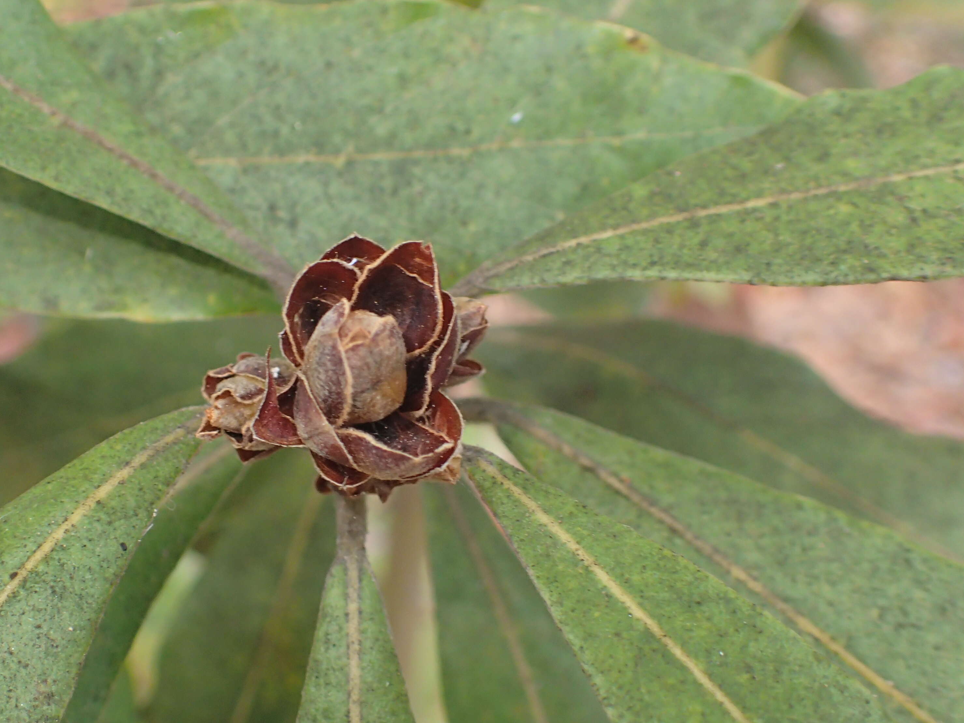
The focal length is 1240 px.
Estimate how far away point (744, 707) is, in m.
0.081
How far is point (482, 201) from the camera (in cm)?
10.9
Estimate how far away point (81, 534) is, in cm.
8.6
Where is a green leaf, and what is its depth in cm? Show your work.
Pixel: (385, 100)
Edges: (97, 64), (775, 118)
Span in the image = sqrt((775 - 97)^2 + (118 - 64)^2) = 680 px
Real span ≈ 6.0 cm
Distance = focal length * real span / span in the image = 1240 * 6.0 / 680 = 10.9 cm
